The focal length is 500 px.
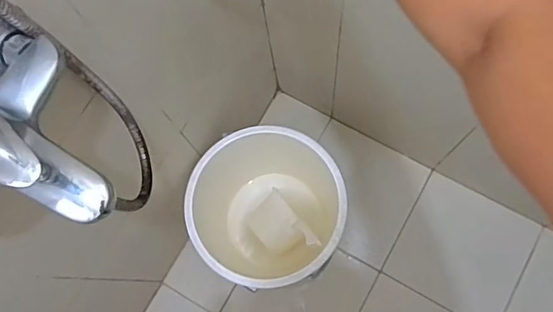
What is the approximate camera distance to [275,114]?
136.9 cm

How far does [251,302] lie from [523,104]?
111.9 centimetres

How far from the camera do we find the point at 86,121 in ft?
2.023

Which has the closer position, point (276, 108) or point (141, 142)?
point (141, 142)

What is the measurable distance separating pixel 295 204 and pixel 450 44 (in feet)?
3.129

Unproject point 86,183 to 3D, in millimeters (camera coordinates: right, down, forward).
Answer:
(-154, 23, 404)

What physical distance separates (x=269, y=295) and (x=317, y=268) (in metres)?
0.331

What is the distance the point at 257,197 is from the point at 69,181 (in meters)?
0.868

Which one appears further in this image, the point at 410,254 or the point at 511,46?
the point at 410,254

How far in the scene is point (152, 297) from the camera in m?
1.255

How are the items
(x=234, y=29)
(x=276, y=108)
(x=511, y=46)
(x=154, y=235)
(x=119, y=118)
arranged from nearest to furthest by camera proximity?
1. (x=511, y=46)
2. (x=119, y=118)
3. (x=234, y=29)
4. (x=154, y=235)
5. (x=276, y=108)

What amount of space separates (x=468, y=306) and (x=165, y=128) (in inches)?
33.69

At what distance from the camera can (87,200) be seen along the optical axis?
15.93 inches

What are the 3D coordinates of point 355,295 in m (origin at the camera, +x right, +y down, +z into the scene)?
(0.202, 0.355, 1.263)

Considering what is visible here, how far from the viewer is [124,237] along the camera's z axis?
97.0cm

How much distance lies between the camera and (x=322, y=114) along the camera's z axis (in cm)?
137.0

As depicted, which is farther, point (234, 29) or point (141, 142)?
point (234, 29)

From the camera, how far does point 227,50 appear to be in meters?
0.936

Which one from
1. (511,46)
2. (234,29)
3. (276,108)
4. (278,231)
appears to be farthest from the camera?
(276,108)

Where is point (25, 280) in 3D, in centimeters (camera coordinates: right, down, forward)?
(-39.2, 19.4, 77.7)

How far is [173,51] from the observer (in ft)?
2.454

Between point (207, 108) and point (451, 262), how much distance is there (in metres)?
0.714

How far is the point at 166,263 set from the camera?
4.236 feet
